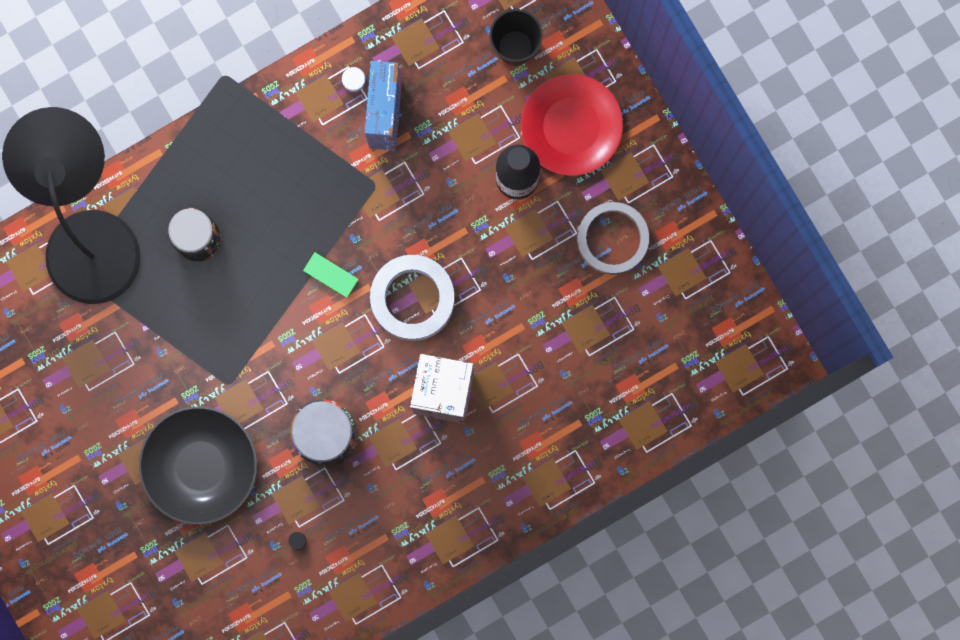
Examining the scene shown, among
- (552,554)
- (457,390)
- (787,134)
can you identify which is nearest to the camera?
(552,554)

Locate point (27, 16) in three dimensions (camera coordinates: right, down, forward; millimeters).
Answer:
(-732, -491, 5288)

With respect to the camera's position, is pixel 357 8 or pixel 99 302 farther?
pixel 357 8

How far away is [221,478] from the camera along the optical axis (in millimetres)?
4523

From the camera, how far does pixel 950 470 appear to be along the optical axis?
523.1 centimetres

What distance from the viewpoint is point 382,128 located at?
14.417ft

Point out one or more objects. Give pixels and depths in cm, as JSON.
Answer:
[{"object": "cup", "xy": [516, 36], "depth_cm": 456.6}, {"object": "jar", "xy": [323, 433], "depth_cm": 440.2}]

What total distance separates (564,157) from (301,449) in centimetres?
55.8

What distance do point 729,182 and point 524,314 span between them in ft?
1.180

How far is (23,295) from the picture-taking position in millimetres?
4547

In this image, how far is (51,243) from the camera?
453.2cm

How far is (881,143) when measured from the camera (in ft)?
17.285

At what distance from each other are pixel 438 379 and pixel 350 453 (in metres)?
0.240

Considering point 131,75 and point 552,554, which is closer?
point 552,554

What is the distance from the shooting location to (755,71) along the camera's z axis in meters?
5.278

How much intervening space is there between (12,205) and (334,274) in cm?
92.7

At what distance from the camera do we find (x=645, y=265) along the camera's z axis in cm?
454.7

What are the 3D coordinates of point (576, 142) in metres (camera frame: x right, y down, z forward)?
(0.135, -0.247, 4.555)
